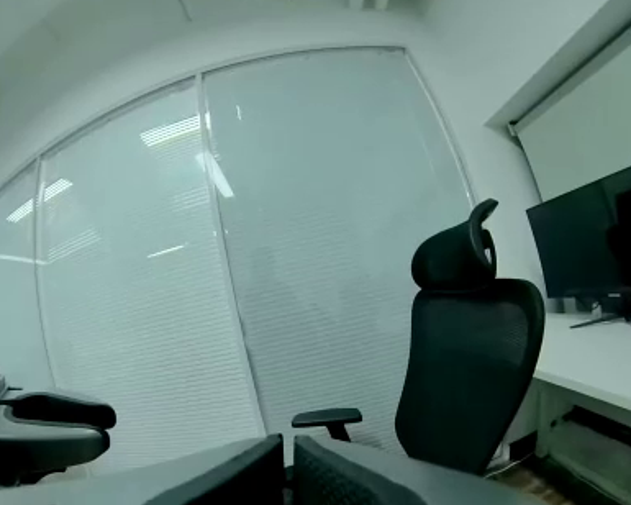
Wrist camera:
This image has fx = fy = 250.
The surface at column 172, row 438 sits 84.3 cm from the camera.
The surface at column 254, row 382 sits 95.0 cm from the camera.
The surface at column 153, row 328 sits 96.4 cm from the camera.
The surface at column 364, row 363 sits 101.2 cm from the camera.
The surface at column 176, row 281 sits 102.4 cm from the camera.
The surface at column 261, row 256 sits 107.9 cm from the camera.
